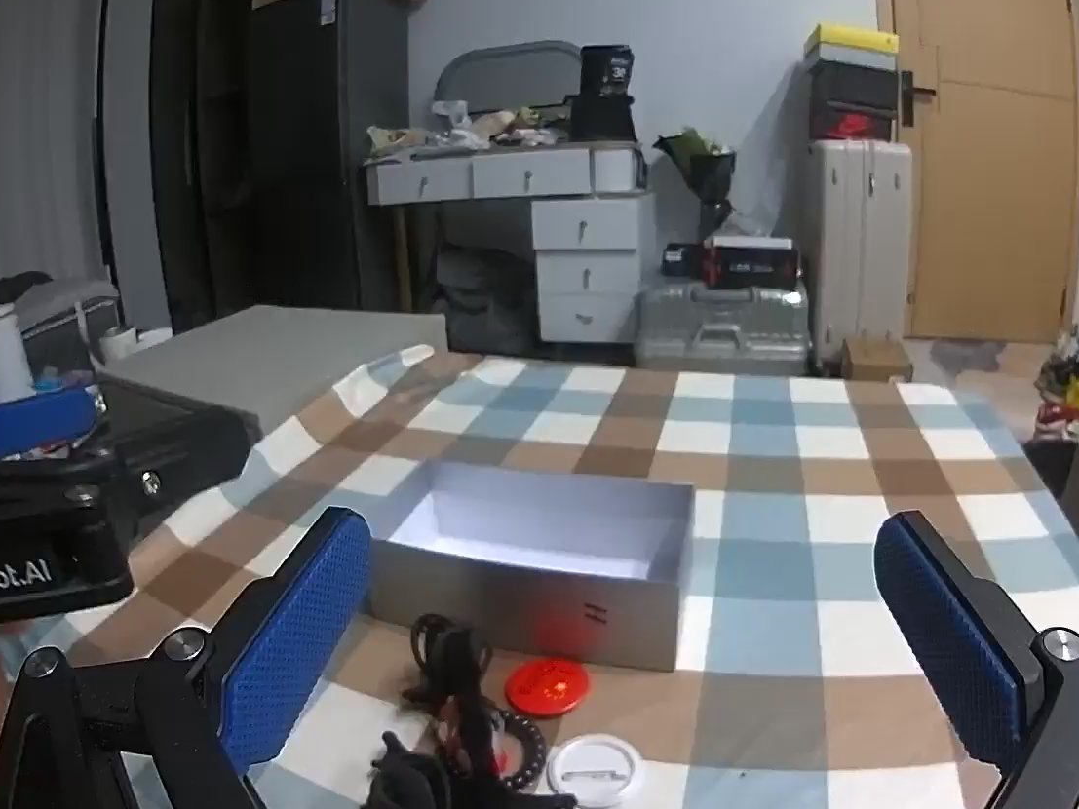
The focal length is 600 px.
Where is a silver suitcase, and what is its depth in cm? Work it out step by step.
Location: (690, 325)
Edge pixels: (639, 324), (810, 331)
Size in pixels = √((810 − 639)² + (331 − 324)²) = 171 px
True size ≈ 45.9 cm
Distance = focal length × true size / size in pixels = 600 × 45.9 / 171 = 161.1 cm
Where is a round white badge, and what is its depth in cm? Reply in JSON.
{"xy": [598, 769], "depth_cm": 21.9}
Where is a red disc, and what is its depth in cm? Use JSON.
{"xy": [550, 685], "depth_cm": 26.4}
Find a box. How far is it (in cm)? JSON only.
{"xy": [479, 531], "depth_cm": 38.8}
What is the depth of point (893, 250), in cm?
163.3
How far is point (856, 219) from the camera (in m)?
1.624
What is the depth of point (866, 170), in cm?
157.8
